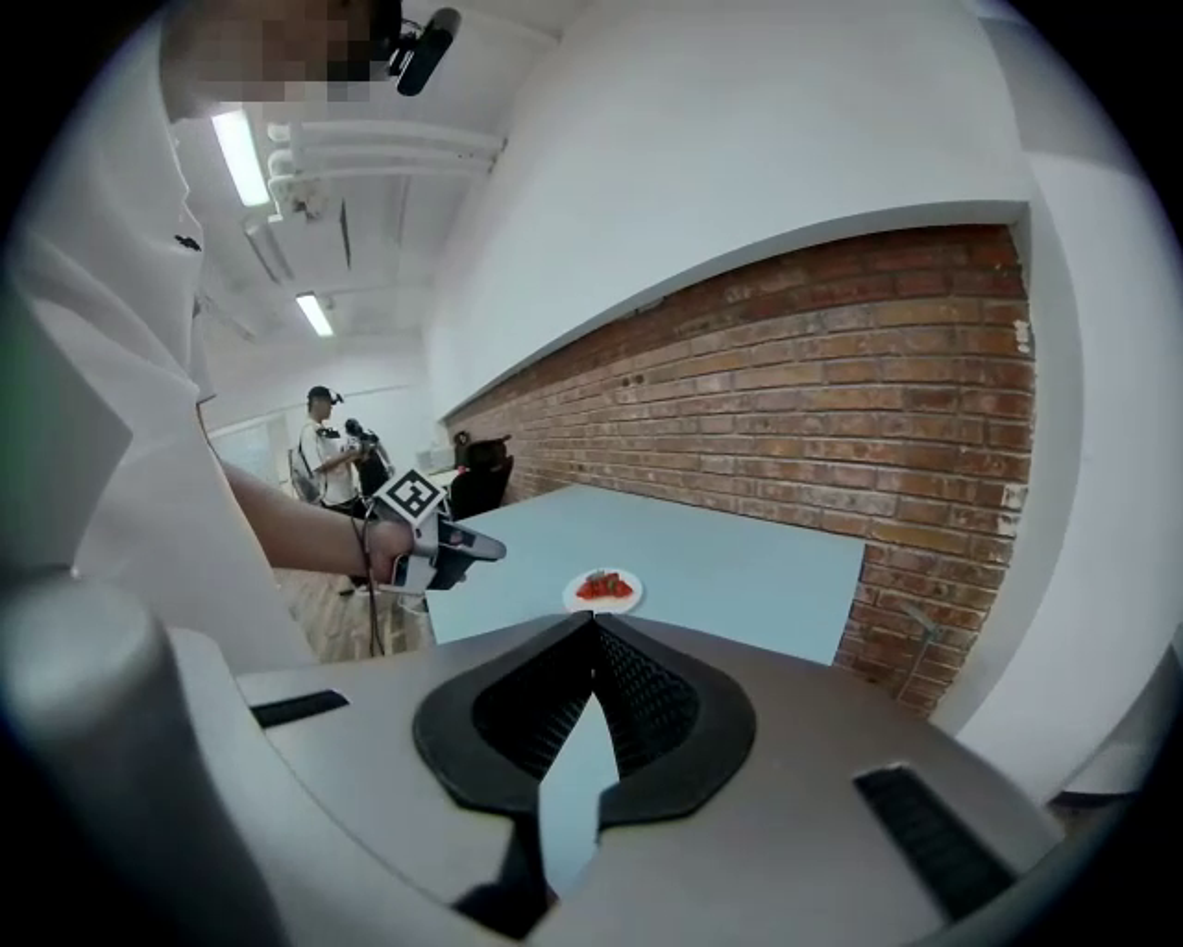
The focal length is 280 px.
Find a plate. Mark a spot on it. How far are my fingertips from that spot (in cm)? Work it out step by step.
Where the fingertips would meet: pixel (578, 607), depth ≈ 10.7 cm
Plate: pixel (605, 602), depth ≈ 48.9 cm
Forward = object depth − fingertip depth = 48.9 − 10.7 = 38.2 cm
Right of the fingertips ≈ 2.4 cm
Down from the fingertips ≈ 17.9 cm
Straight-line distance = √(forward² + right² + down²) = √(38.2² + 2.4² + 17.9²) = 42.3 cm
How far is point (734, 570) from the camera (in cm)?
52.7
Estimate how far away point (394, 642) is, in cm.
131.4
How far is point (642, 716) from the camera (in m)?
0.075
